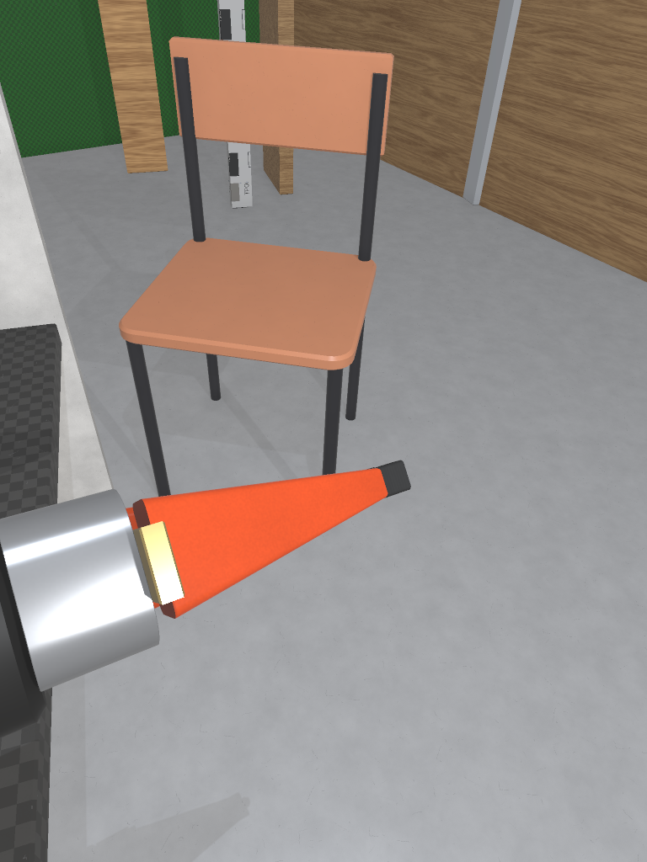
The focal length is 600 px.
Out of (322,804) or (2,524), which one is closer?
(2,524)

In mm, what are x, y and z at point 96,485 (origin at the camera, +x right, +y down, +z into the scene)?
(-341, 82, 906)

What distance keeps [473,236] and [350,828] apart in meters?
2.27

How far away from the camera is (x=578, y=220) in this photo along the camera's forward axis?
8.050 ft

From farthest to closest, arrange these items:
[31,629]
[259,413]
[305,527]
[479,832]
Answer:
[259,413] → [479,832] → [305,527] → [31,629]

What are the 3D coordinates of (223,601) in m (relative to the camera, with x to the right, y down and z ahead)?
(-0.198, 0.339, 1.198)

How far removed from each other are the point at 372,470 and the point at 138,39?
3112 mm

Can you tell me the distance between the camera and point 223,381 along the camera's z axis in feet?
5.71

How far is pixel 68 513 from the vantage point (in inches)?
5.61

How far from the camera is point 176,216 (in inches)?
102.84

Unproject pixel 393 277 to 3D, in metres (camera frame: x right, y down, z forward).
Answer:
(0.261, -0.577, 2.264)

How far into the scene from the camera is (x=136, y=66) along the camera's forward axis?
2710mm

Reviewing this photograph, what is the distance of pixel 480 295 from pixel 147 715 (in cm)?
174.1

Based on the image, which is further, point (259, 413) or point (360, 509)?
point (259, 413)

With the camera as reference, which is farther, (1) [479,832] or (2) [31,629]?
(1) [479,832]

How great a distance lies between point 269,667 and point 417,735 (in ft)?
0.93

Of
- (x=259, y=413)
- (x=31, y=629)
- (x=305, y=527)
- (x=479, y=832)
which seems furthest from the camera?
(x=259, y=413)

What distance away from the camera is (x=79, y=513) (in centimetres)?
14.3

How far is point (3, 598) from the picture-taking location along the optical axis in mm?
135

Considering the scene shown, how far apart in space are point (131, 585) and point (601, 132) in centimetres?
263.6

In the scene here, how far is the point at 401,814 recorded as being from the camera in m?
0.93

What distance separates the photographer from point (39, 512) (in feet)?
0.47
